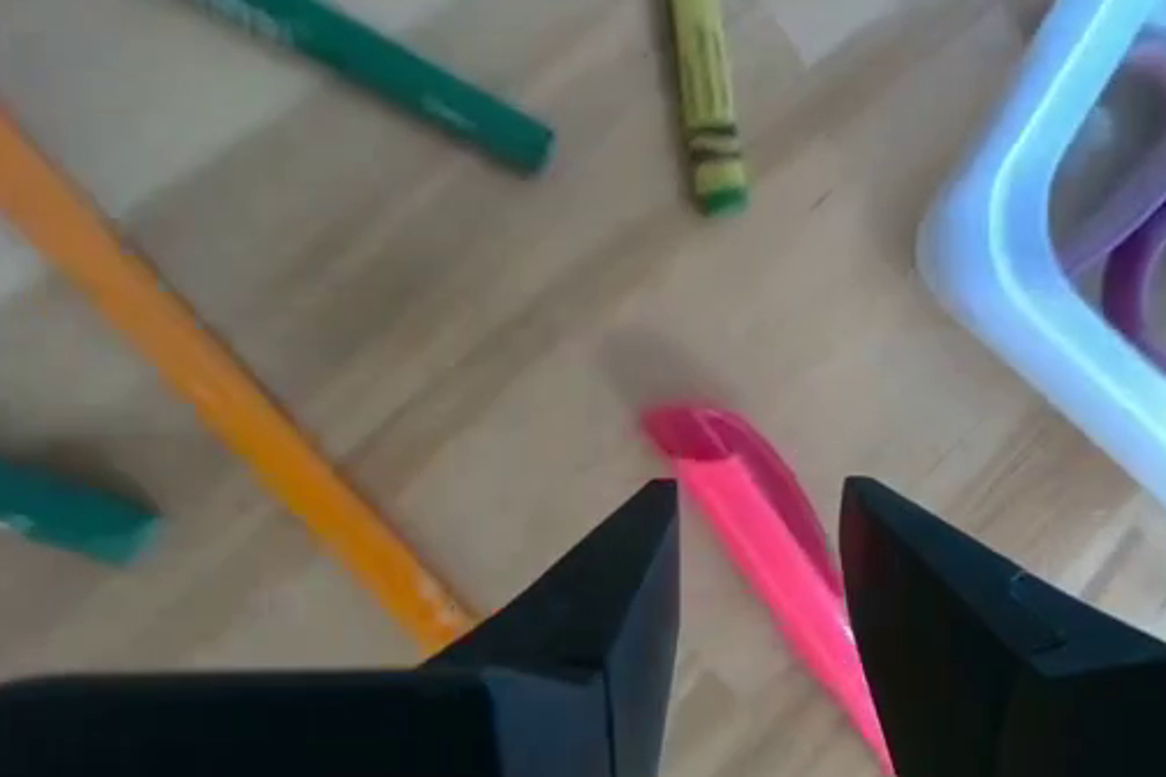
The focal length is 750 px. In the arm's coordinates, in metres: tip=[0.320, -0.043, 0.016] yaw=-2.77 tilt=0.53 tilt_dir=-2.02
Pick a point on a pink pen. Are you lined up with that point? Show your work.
Pink pen: pixel (745, 504)
Spot straight below the gripper: (706, 486)
Gap right in the image ≈ 0.007 m
Gap up in the image ≈ -0.004 m
Image right, in the arm's axes = (cos(yaw), sin(yaw)) = (cos(-2.77), sin(-2.77)) = (-0.932, -0.363)
Image up, in the arm's axes = (-sin(yaw), cos(yaw)) = (0.363, -0.932)
Move = gap right × image right + gap up × image up = 0.007 × (-0.932, -0.363) + (-0.004) × (0.363, -0.932) = (-0.008, 0.001) m
New position = tip + move = (0.320, -0.043) + (-0.008, 0.001) = (0.312, -0.042) m
Length of the move = √((-0.008)² + 0.001²) = 0.008 m
Lined up (within 0.02 m)? 0.008 < 0.02, so yes
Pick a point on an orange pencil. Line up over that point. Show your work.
Orange pencil: pixel (191, 365)
Spot straight below the gripper: (706, 486)
Gap right in the image ≈ -0.076 m
Gap up in the image ≈ 0.020 m
Image right, in the arm's axes = (cos(yaw), sin(yaw)) = (cos(-2.77), sin(-2.77)) = (-0.932, -0.363)
Image up, in the arm's axes = (-sin(yaw), cos(yaw)) = (0.363, -0.932)
Move = gap right × image right + gap up × image up = -0.076 × (-0.932, -0.363) + 0.020 × (0.363, -0.932) = (0.078, 0.009) m
New position = tip + move = (0.320, -0.043) + (0.078, 0.009) = (0.398, -0.034) m
Length of the move = √(0.078² + 0.009²) = 0.079 m
Lined up before the move (within 0.02 m)? 0.079 ≥ 0.02, so no
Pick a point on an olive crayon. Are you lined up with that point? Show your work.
Olive crayon: pixel (701, 86)
Spot straight below the gripper: (706, 486)
Gap right in the image ≈ 0.000 m
Gap up in the image ≈ 0.068 m
Image right, in the arm's axes = (cos(yaw), sin(yaw)) = (cos(-2.77), sin(-2.77)) = (-0.932, -0.363)
Image up, in the arm's axes = (-sin(yaw), cos(yaw)) = (0.363, -0.932)
Move = gap right × image right + gap up × image up = 0.000 × (-0.932, -0.363) + 0.068 × (0.363, -0.932) = (0.025, -0.063) m
New position = tip + move = (0.320, -0.043) + (0.025, -0.063) = (0.345, -0.106) m
Length of the move = √(0.025² + (-0.063)²) = 0.068 m
Lined up (within 0.02 m)? 0.068 ≥ 0.02, so no
